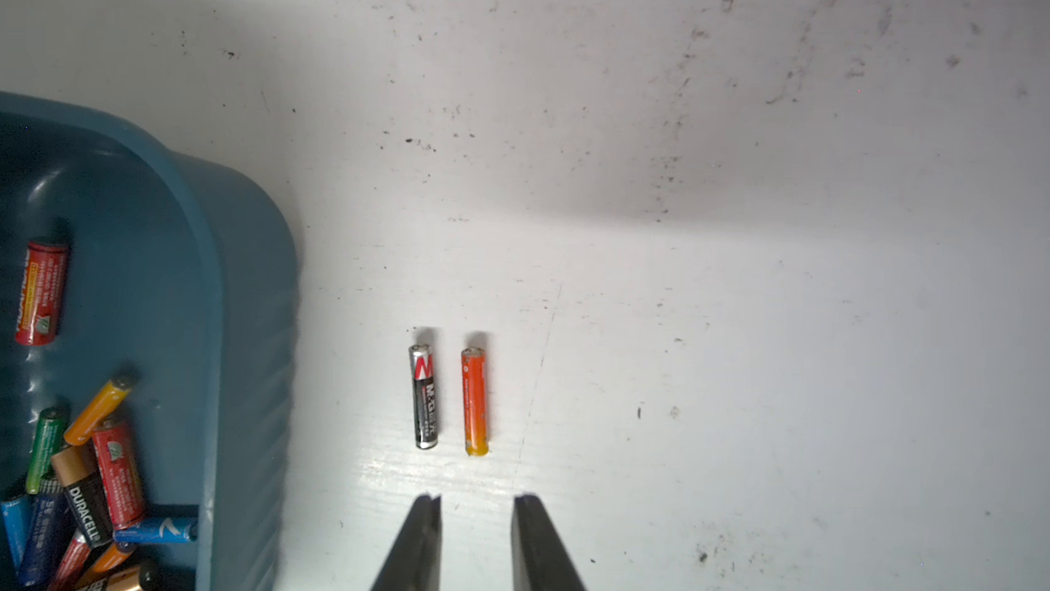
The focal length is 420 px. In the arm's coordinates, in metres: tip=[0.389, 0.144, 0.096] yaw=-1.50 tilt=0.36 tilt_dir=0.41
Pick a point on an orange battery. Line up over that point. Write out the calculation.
Orange battery: pixel (471, 356)
Spot straight below the gripper: (492, 378)
Gap right in the picture ≈ -0.008 m
Gap up in the picture ≈ 0.011 m
Picture right, in the arm's axes = (cos(yaw), sin(yaw)) = (cos(-1.50), sin(-1.50)) = (0.071, -0.997)
Picture up, in the arm's axes = (-sin(yaw), cos(yaw)) = (0.997, 0.071)
Move = gap right × picture right + gap up × picture up = -0.008 × (0.071, -0.997) + 0.011 × (0.997, 0.071) = (0.010, 0.009) m
Target = tip + move = (0.389, 0.144) + (0.010, 0.009) = (0.399, 0.153) m
Length of the move = √(0.010² + 0.009²) = 0.013 m
Lined up to begin with (within 0.02 m)? 0.013 < 0.02, so yes
